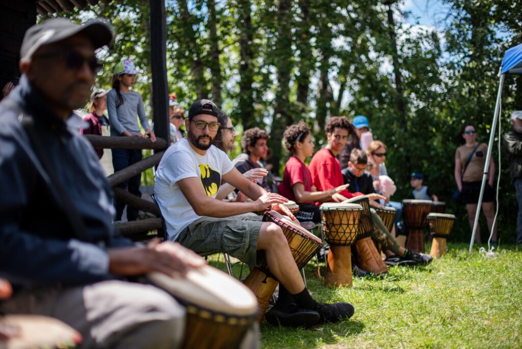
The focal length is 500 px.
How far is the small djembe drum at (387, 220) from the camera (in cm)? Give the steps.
Edges: (374, 207), (391, 231)
True size ~ 37.7 cm
Apparent size = sqrt((391 - 374)**2 + (231 - 207)**2) = 29 px
Depth = focal length * true size / apparent size = 500 * 37.7 / 29 = 650.0 cm
